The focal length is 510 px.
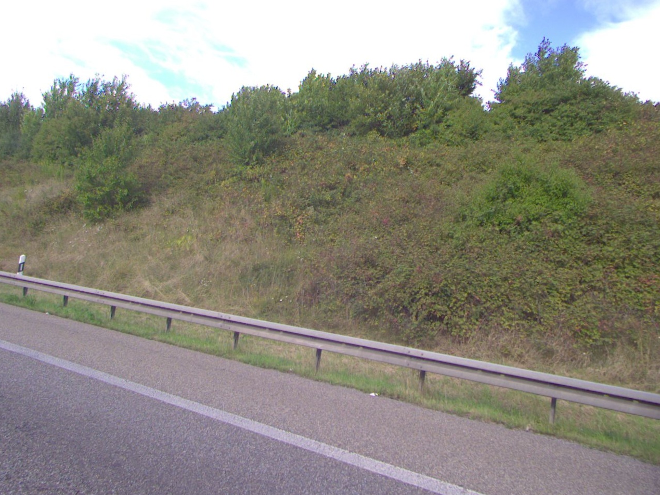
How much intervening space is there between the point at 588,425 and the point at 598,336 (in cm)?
251

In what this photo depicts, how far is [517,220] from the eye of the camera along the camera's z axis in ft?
44.5

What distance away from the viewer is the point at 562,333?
1090 centimetres

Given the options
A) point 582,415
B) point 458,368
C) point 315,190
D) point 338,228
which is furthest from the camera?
point 315,190

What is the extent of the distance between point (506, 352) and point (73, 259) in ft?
56.8

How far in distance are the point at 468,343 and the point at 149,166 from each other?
2118 centimetres

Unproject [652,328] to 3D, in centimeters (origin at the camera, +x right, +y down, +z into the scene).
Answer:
(657, 161, 1054)

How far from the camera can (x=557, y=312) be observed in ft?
36.5

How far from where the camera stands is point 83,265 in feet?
64.6

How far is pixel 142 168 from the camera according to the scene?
29.1m

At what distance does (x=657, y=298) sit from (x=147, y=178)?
2432 cm

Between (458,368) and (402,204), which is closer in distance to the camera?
(458,368)

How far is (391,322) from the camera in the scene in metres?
12.8

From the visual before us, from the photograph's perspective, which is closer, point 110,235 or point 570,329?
point 570,329

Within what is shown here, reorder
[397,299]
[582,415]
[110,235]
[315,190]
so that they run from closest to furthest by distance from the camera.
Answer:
[582,415] < [397,299] < [315,190] < [110,235]

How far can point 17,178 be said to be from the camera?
35.1m

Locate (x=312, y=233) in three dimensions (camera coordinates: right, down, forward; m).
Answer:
(-0.62, -0.48, 18.32)

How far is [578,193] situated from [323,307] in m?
7.07

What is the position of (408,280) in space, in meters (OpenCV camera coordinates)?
(1.89, 0.77, 12.38)

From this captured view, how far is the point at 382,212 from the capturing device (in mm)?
17348

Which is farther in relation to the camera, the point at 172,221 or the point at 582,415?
the point at 172,221

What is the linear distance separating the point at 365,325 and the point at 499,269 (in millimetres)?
3483

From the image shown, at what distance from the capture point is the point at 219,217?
21599 mm
